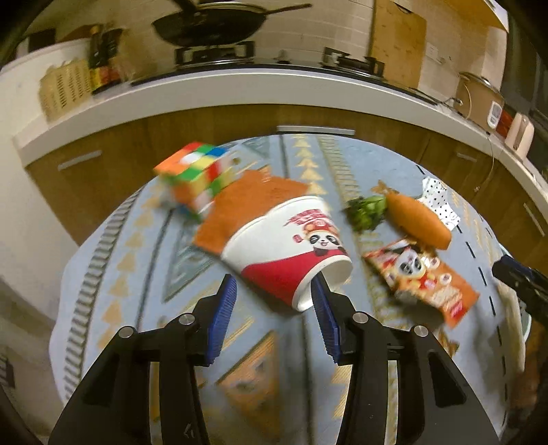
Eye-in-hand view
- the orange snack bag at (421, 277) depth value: 157 mm
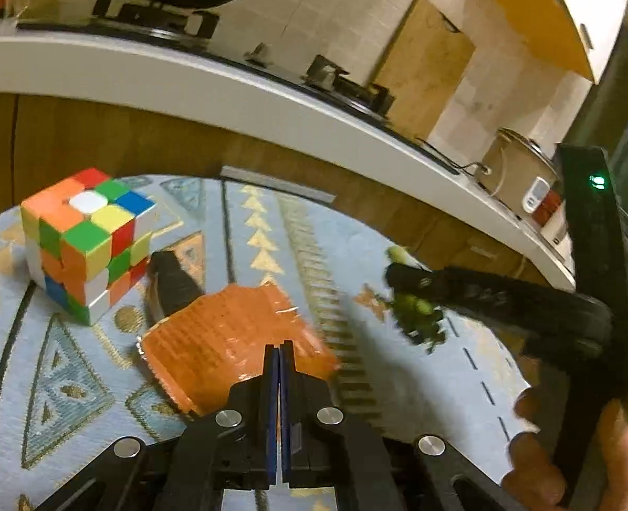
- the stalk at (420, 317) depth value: 194 mm
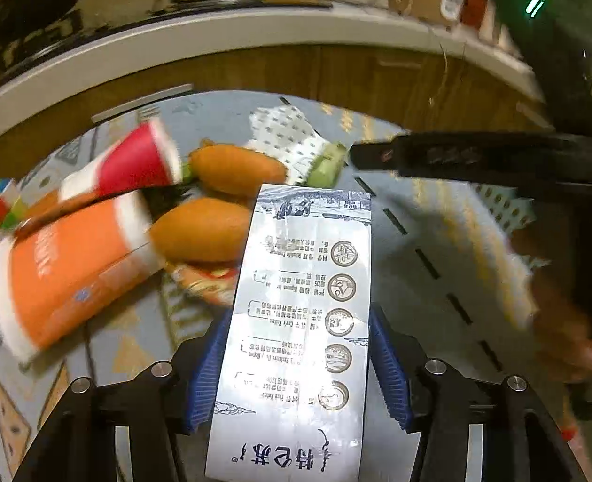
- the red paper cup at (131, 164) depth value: 150 mm
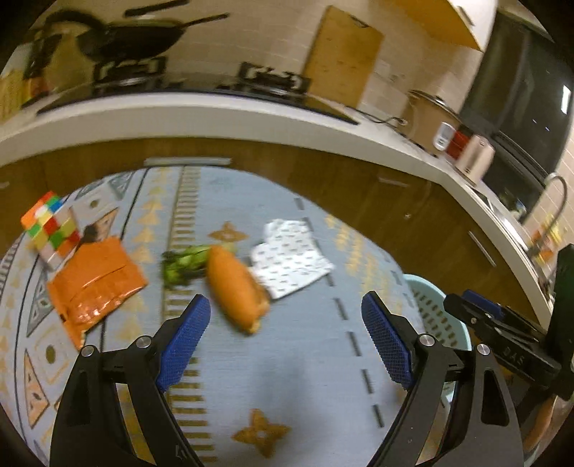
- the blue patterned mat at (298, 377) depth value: 158 mm
